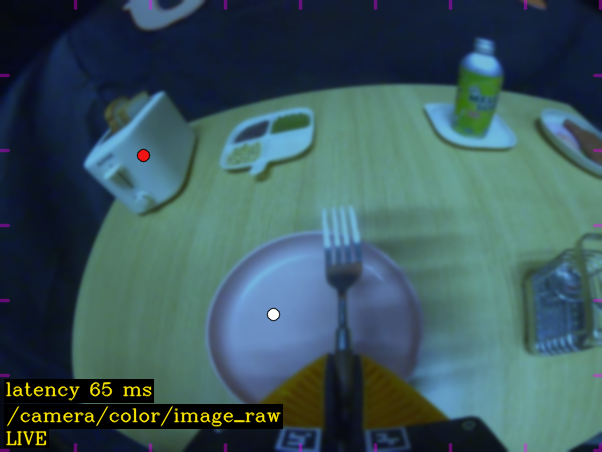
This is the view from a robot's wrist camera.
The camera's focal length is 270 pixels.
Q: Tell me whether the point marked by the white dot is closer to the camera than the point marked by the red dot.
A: yes
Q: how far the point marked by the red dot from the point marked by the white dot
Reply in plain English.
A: Around 12.5 inches, point to point.
